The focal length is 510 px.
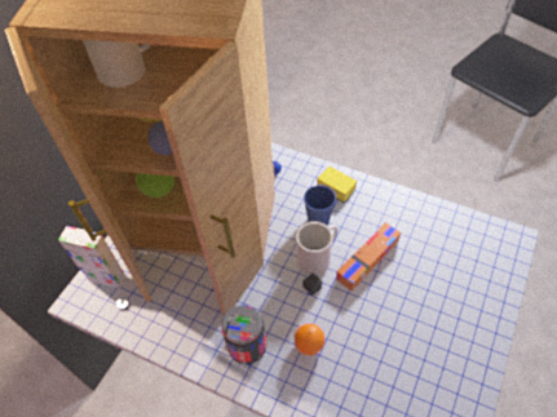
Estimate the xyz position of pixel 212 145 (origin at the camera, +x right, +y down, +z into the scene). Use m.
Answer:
(-0.101, -0.096, 0.791)

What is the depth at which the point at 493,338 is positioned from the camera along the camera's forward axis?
1095 millimetres

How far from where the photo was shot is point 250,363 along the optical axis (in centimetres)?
107.3

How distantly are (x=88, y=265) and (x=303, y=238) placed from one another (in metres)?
0.492

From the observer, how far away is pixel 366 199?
1.343 metres

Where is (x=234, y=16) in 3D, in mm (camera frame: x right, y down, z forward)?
(-65, -285, 777)

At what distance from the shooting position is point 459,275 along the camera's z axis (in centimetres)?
119.4

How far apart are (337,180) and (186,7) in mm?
655

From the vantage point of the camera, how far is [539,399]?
6.195ft

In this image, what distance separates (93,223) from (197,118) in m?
1.049

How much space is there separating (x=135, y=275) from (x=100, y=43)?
47.3 cm

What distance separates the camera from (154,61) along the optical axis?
0.964 m

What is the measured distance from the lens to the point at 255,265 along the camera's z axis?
1.177m

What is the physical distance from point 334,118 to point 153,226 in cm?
177.1

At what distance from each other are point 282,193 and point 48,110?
0.730m

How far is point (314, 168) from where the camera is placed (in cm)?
141.5

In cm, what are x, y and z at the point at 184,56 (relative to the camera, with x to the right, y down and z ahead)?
(-17.5, -28.2, 97.0)

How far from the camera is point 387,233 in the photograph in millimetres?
1227
